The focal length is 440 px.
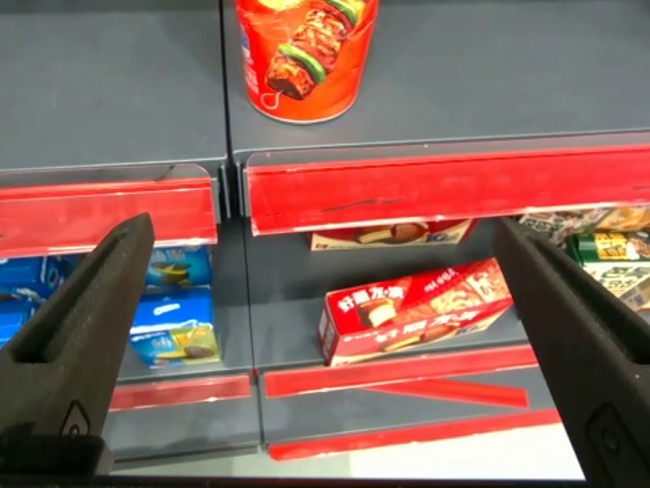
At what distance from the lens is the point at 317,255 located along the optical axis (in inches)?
26.38

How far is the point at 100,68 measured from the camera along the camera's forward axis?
10.39 inches

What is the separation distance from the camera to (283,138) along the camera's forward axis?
0.809 feet

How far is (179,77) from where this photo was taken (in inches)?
10.45

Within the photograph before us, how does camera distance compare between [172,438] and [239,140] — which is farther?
[172,438]

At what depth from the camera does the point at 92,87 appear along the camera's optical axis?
0.255 metres

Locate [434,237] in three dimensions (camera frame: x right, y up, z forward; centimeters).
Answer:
(16.3, 1.0, 68.6)

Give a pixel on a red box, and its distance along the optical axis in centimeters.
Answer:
(419,312), 52.9 centimeters

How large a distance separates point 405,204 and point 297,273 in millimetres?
405

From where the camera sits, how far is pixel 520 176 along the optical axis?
10.61 inches

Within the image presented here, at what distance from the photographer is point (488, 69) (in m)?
0.291

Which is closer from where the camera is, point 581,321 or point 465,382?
point 581,321

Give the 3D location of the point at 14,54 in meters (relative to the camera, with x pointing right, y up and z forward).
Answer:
(-0.194, 0.118, 0.263)

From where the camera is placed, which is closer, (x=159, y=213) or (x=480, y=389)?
(x=159, y=213)

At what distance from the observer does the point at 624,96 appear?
0.288 meters

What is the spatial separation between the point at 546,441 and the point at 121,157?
1.073 metres

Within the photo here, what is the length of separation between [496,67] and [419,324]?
1.062 feet

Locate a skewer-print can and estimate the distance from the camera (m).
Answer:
(304, 54), 0.218 m

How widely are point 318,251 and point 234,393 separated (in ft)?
0.773
